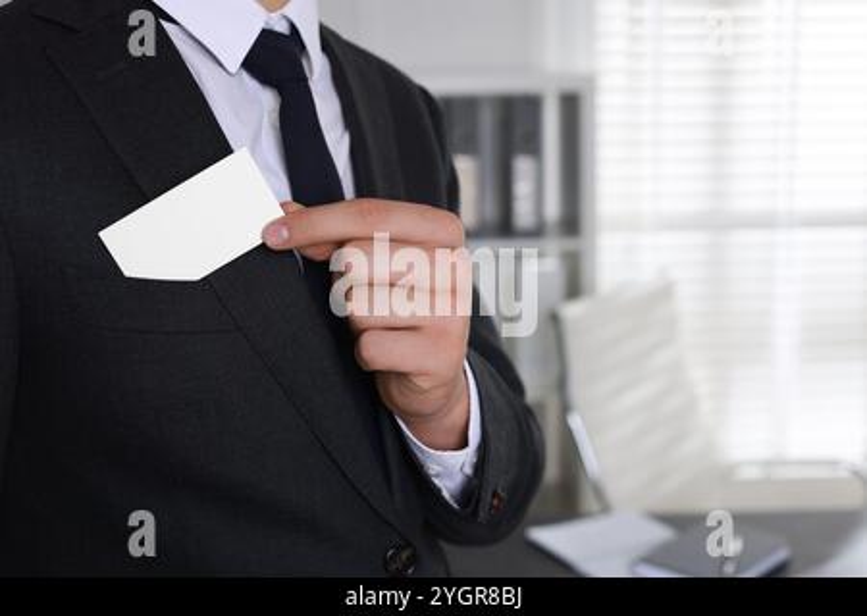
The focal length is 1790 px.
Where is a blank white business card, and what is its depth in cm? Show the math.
Position in the image: (195, 224)
Endpoints: (118, 262), (268, 187)
Size in pixels = √((268 - 118)² + (262 - 187)²) = 168 px
Physical size ≈ 8.8 cm
Distance from the camera = focal length · physical size / size in pixels = 1790 · 8.8 / 168 = 93.8 cm
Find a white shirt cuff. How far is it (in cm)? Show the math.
Position in the image: (451, 461)
Endpoints: (444, 497), (469, 364)
Size in pixels = √((469 - 444)² + (497 - 364)²) = 135 px
Physical size ≈ 8.2 cm
Distance from the camera = focal length · physical size / size in pixels = 1790 · 8.2 / 135 = 108.7 cm
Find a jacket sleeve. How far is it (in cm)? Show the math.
Position in the image: (499, 426)
Endpoints: (422, 91), (499, 538)
Size in pixels = √((499 - 422)² + (538 - 91)²) = 454 px
Physical size ≈ 28.2 cm
Distance from the camera = focal length · physical size / size in pixels = 1790 · 28.2 / 454 = 111.2 cm
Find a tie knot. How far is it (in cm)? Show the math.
Position in the image: (276, 58)
Endpoints: (247, 70), (303, 49)
Size in pixels = √((303 - 247)² + (70 - 49)²) = 60 px
Physical size ≈ 3.6 cm
Distance from the camera = focal length · physical size / size in pixels = 1790 · 3.6 / 60 = 107.4 cm
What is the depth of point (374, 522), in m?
1.053
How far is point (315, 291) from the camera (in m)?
1.031
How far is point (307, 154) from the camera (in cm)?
105.8
